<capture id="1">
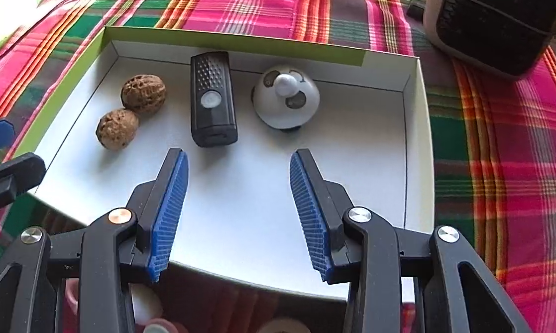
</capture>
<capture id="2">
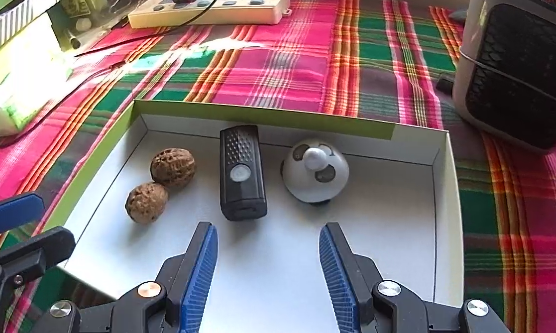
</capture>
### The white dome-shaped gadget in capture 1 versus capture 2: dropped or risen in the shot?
risen

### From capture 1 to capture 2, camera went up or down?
up

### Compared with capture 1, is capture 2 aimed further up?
yes

